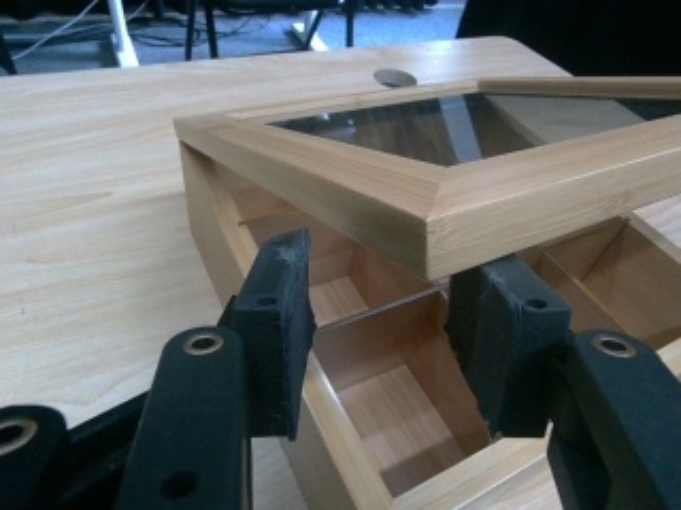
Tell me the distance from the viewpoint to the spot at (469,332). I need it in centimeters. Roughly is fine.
About 9 centimeters
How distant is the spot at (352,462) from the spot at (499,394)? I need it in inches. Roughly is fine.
About 4 inches
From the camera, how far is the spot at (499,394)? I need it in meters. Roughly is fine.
About 0.08 meters
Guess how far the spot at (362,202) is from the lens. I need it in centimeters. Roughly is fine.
About 9 centimeters
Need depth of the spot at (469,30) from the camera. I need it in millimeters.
About 1507 millimeters
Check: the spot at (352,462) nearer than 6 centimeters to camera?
No
